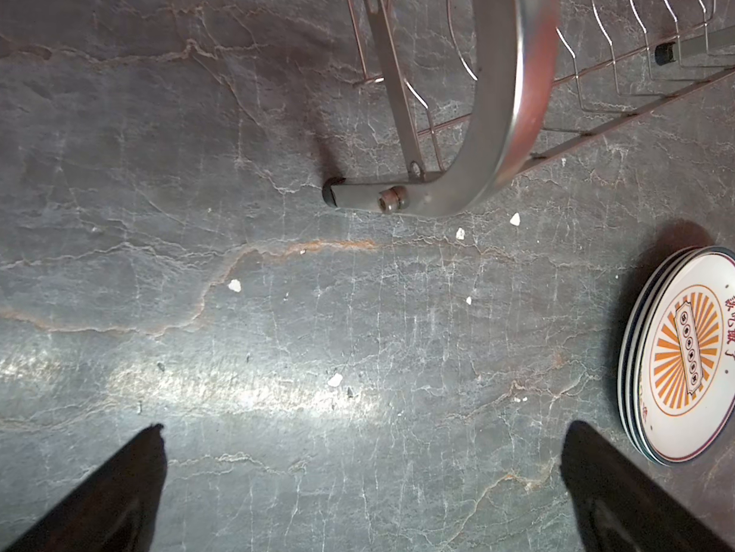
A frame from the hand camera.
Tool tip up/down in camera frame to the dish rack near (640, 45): Up
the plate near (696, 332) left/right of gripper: Right
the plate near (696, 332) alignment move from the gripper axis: 31 cm to the right and 17 cm down
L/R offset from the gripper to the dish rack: 23 cm to the right
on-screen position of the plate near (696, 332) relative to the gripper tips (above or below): Above
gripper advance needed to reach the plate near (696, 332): 22 cm
